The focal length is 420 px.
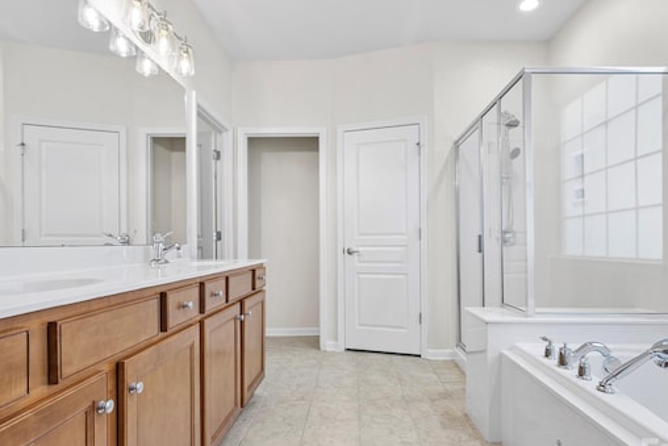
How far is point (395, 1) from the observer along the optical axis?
2.87 metres

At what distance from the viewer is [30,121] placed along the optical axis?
1493mm

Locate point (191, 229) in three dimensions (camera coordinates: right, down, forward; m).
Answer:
(-0.88, 0.04, 2.65)

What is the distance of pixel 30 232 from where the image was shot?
150 centimetres

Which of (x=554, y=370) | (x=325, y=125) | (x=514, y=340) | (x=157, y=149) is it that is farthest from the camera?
(x=325, y=125)

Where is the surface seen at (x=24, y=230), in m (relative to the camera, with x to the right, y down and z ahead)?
(-1.04, 0.03, 1.47)

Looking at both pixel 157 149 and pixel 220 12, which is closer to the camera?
pixel 157 149

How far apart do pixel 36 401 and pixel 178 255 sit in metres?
1.82

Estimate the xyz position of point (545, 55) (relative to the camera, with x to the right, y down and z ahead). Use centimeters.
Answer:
(172, -136, 334)

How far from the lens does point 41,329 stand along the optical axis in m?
0.81

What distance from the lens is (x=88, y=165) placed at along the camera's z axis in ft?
5.79

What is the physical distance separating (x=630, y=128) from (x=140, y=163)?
253 cm

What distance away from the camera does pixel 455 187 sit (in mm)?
3310

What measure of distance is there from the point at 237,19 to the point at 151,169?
1518 millimetres

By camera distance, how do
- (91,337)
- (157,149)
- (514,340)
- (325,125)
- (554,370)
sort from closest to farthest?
(91,337)
(554,370)
(514,340)
(157,149)
(325,125)

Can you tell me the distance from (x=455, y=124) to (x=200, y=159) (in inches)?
77.9

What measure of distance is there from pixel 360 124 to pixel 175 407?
2757 millimetres

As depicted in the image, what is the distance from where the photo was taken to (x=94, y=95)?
1806 millimetres

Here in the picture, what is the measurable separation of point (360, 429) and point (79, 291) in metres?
1.56

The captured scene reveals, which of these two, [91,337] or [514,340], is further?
[514,340]

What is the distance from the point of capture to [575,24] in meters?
2.94

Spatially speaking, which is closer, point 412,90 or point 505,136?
point 505,136

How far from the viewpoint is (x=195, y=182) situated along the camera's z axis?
2.70 metres
